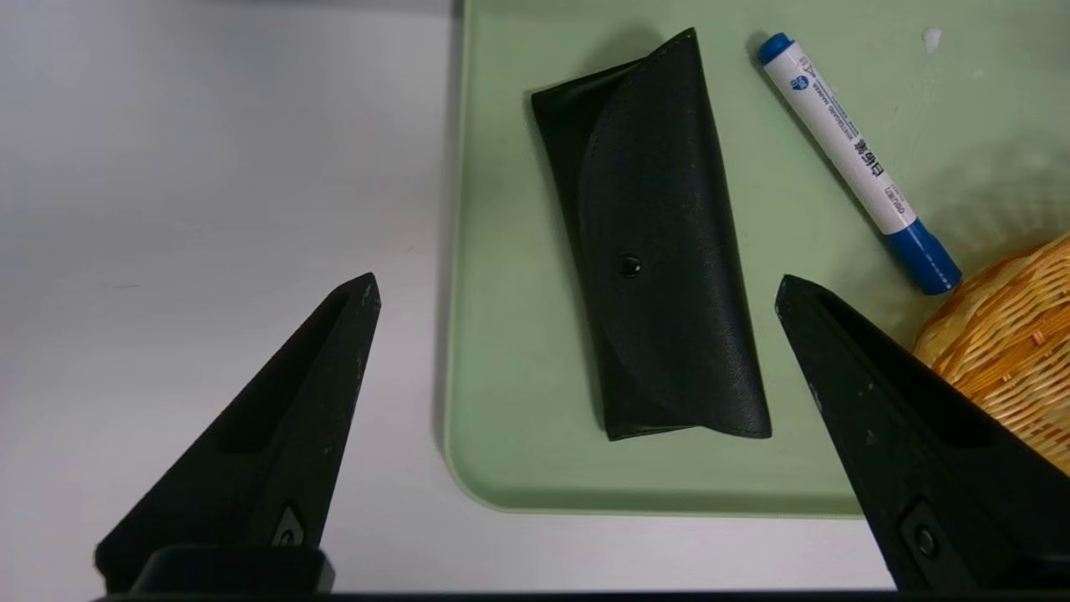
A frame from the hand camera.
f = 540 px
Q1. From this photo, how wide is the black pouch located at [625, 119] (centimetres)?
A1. 6.6 centimetres

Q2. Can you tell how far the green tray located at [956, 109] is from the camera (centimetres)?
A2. 26.0 centimetres

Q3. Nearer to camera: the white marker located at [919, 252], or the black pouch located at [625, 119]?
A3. the black pouch

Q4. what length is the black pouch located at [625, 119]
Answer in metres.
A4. 0.158 metres

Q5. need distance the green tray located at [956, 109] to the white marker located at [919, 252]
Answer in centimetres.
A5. 7.5 centimetres

